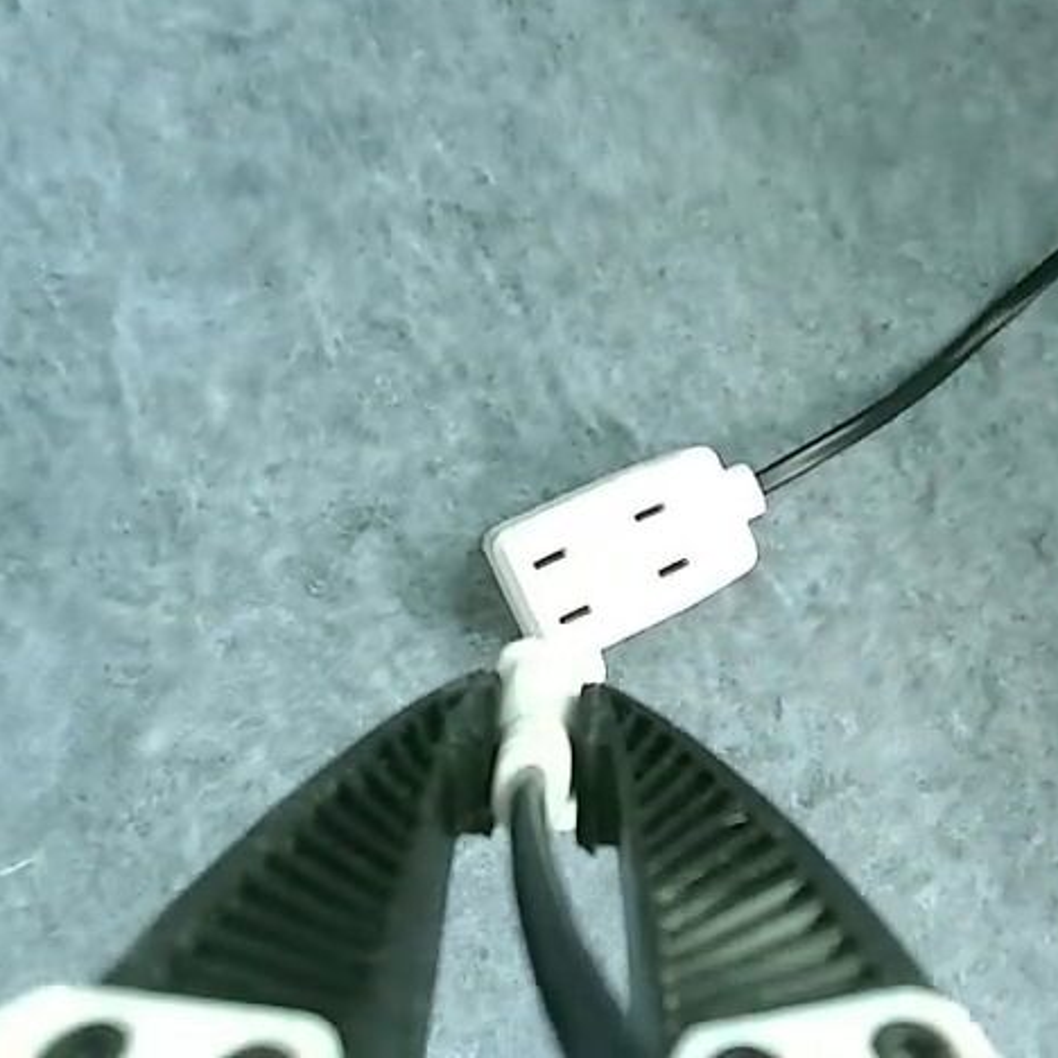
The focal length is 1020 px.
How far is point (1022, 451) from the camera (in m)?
0.243
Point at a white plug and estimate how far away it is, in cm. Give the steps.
Location: (649, 539)
Edge pixels: (511, 605), (760, 492)
Apparent size = sqrt((760 - 511)^2 + (605 - 492)^2) = 273 px
True size: about 5.7 cm
Distance from the camera = focal length * true size / apparent size = 1020 * 5.7 / 273 = 21.3 cm
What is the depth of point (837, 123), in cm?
23.0
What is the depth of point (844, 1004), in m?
0.079
